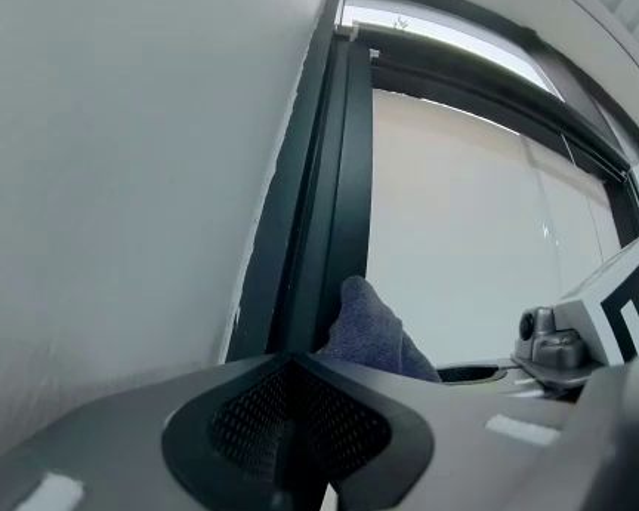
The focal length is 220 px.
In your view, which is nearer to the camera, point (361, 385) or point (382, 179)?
point (361, 385)

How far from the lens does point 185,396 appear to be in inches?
2.45

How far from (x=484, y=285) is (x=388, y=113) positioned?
12.14 inches

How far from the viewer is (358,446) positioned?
66 millimetres

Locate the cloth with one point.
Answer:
(376,334)

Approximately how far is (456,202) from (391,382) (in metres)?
0.309

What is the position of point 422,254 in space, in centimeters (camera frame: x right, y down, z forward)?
(13.0, -0.2, 27.5)

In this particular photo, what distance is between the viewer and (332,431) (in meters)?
0.079

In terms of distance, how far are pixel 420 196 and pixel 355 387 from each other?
0.950ft

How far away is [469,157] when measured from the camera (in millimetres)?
332

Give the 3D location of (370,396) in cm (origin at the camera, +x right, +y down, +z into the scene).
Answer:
(1.9, 4.9, 7.1)

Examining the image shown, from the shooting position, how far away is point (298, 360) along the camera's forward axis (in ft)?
0.324

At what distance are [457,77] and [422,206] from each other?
0.930 ft

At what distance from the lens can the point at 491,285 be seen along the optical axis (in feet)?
0.885

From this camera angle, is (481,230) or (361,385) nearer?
(361,385)

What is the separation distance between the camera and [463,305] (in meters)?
0.259

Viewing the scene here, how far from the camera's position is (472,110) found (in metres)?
0.363
